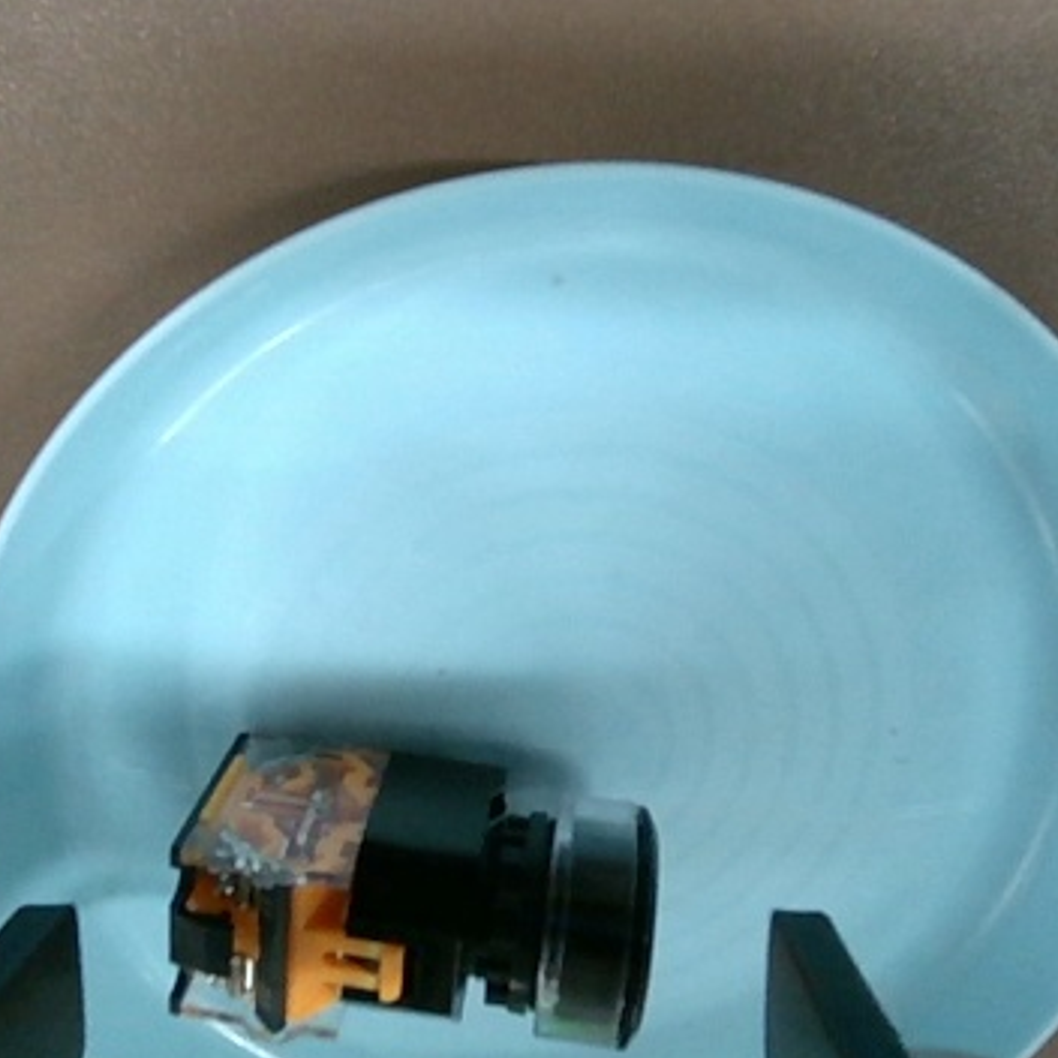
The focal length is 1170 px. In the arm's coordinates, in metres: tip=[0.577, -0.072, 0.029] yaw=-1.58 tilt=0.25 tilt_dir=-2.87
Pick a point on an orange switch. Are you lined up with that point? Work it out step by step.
Orange switch: at (416, 891)
Going straight down, the gripper lands at: (423, 973)
Error right in the image ≈ 0.000 m
Error up in the image ≈ 0.013 m
Image right, in the arm's axes = (cos(yaw), sin(yaw)) = (cos(-1.58), sin(-1.58)) = (-0.009, -1.000)
Image up, in the arm's axes = (-sin(yaw), cos(yaw)) = (1.000, -0.009)
Move = error right · image right + error up · image up = 0.000 · (-0.009, -1.000) + 0.013 · (1.000, -0.009) = (0.013, 0.000) m
New position = tip + move = (0.577, -0.072) + (0.013, 0.000) = (0.590, -0.072) m
Distance to move = √(0.013² + 0.000²) = 0.013 m
Lined up (within 0.02 m)? 0.013 < 0.02, so yes
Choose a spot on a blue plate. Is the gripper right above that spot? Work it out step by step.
Blue plate: at (728, 491)
Going straight down, the gripper lands at: (423, 973)
Error right in the image ≈ 0.049 m
Error up in the image ≈ 0.060 m
Image right, in the arm's axes = (cos(yaw), sin(yaw)) = (cos(-1.58), sin(-1.58)) = (-0.009, -1.000)
Image up, in the arm's axes = (-sin(yaw), cos(yaw)) = (1.000, -0.009)
Move = error right · image right + error up · image up = 0.049 · (-0.009, -1.000) + 0.060 · (1.000, -0.009) = (0.060, -0.050) m
New position = tip + move = (0.577, -0.072) + (0.060, -0.050) = (0.637, -0.122) m
Distance to move = √(0.060² + (-0.050)²) = 0.078 m
Lined up (within 0.02 m)? 0.078 ≥ 0.02, so no
